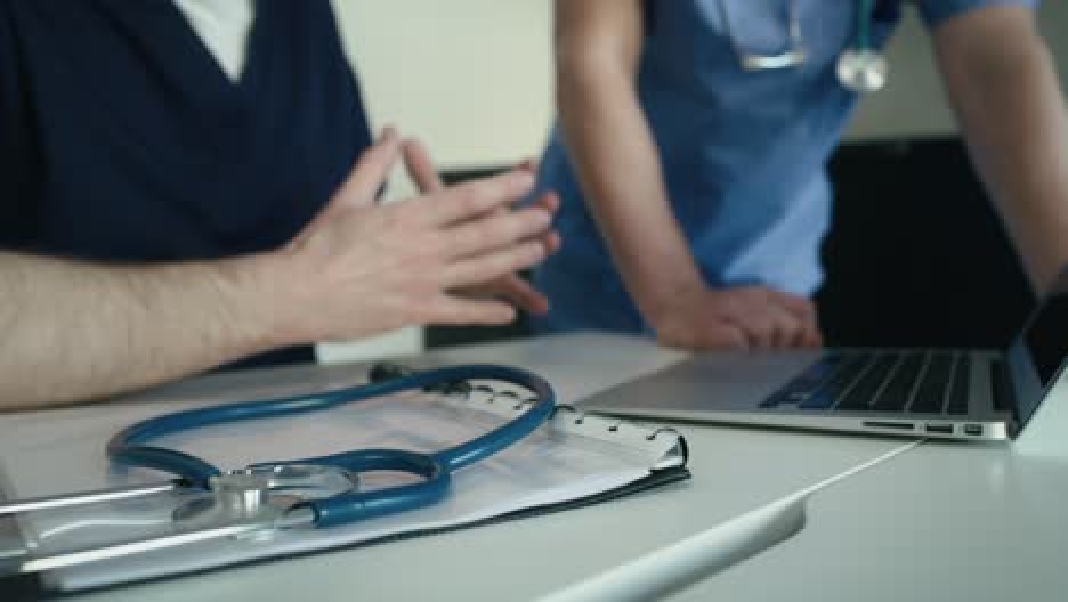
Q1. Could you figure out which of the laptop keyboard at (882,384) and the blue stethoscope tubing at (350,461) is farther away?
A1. The farther one is the laptop keyboard.

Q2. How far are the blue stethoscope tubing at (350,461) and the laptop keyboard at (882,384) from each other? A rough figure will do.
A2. That's roughly 411 mm.

